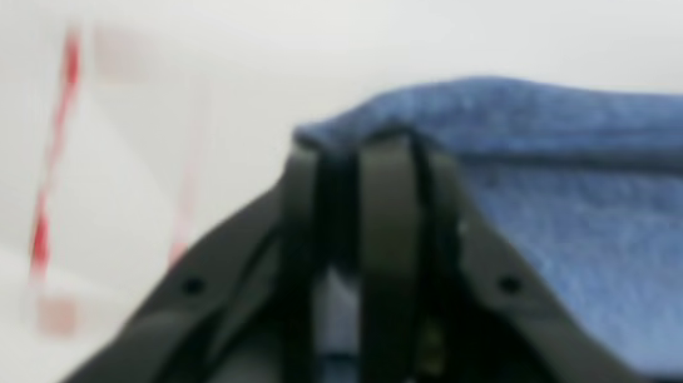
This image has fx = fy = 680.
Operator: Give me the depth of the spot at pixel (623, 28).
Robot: The camera is 42.1 cm from the spot at pixel (623, 28).
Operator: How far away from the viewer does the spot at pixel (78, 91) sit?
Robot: Depth: 41.1 cm.
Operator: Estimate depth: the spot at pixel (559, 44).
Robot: 41.8 cm from the camera.
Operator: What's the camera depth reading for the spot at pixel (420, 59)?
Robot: Looks like 41.6 cm.
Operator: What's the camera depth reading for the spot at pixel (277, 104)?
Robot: I'd estimate 40.8 cm.
